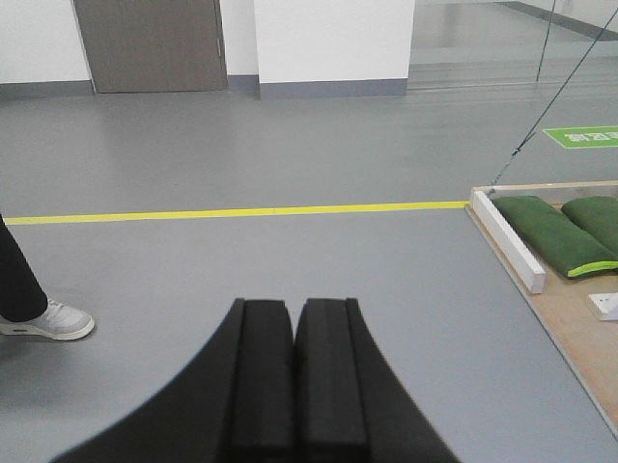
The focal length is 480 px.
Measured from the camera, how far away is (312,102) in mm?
3019

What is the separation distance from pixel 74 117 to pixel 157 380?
226.0 cm

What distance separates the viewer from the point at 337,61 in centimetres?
299.3

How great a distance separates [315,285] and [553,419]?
70.2cm

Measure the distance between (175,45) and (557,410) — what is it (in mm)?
2930

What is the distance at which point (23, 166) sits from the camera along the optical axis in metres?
2.363

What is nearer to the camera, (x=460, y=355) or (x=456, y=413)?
(x=456, y=413)

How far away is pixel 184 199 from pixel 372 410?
6.499 feet

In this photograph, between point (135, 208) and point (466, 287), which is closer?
point (466, 287)

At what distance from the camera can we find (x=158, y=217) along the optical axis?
1.886 meters

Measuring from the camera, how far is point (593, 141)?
7.828ft

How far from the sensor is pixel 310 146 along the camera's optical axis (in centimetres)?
244.2

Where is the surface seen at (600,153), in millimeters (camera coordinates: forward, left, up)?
(2265, -1413, 265)

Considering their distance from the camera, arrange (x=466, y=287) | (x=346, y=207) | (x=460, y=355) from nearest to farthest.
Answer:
(x=460, y=355) → (x=466, y=287) → (x=346, y=207)

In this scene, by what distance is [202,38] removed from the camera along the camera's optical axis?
10.296ft

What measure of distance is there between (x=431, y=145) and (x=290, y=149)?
70.3cm

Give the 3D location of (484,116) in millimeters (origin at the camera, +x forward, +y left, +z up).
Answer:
(2704, -1042, 528)

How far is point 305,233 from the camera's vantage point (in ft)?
5.738

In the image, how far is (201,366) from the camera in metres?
0.103

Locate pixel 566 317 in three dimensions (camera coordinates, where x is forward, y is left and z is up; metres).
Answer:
(1.325, -0.734, -0.295)

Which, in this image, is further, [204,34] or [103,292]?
[204,34]

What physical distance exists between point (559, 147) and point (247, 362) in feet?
8.543

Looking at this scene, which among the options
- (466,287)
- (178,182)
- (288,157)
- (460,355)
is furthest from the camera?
(288,157)
